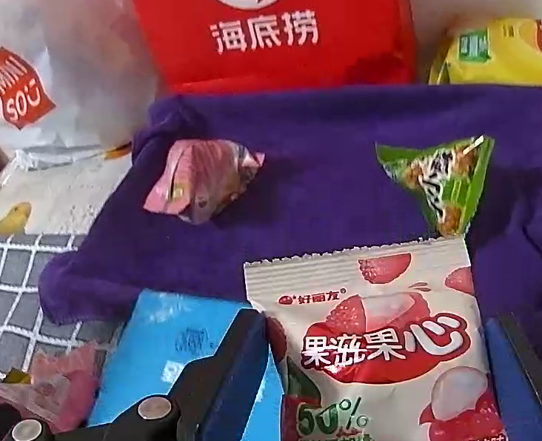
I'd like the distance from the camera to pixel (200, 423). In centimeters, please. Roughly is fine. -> About 8 cm.
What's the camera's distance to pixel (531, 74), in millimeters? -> About 304 mm.
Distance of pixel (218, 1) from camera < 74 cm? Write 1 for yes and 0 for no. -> 1
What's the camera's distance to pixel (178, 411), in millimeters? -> About 82 mm.
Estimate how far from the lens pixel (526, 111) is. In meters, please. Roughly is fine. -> About 0.29 m.
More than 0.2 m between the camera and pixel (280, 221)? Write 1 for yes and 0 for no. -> 1
